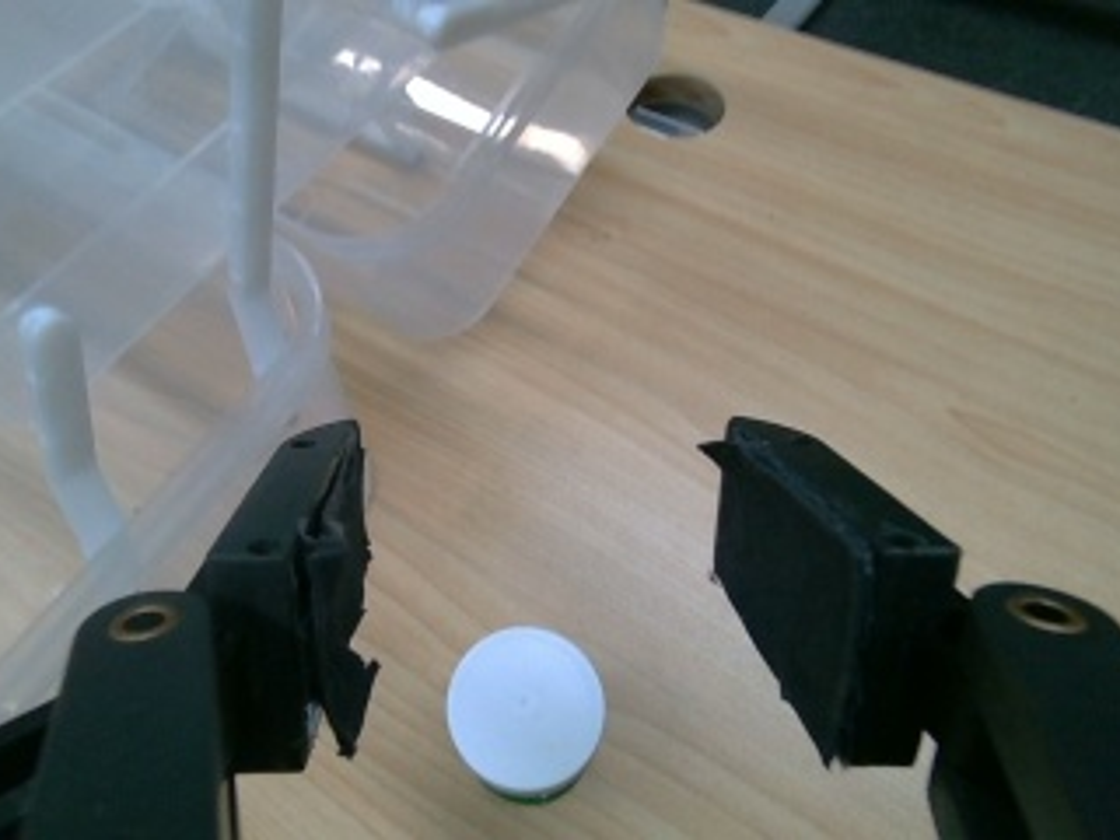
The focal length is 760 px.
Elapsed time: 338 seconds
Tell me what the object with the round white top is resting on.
The wood-look table
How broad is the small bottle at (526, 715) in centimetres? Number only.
4.0
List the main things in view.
Gripper jaws, clear plastic container, round white lid, wood-look table
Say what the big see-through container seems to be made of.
It seems to be made of clear plastic.
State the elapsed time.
338 seconds
